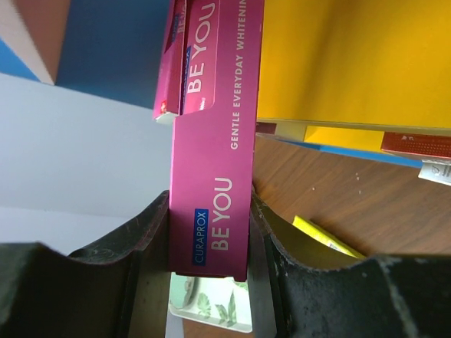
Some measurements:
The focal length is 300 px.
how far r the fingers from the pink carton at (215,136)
4.0 centimeters

